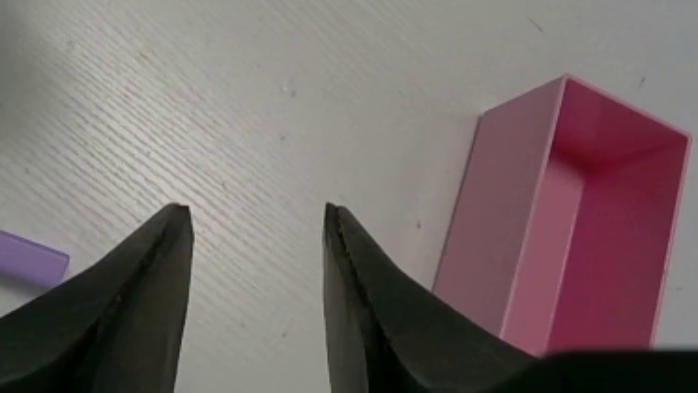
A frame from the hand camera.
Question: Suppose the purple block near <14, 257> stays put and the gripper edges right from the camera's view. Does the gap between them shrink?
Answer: no

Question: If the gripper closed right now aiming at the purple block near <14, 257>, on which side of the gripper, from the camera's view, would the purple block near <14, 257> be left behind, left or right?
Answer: left

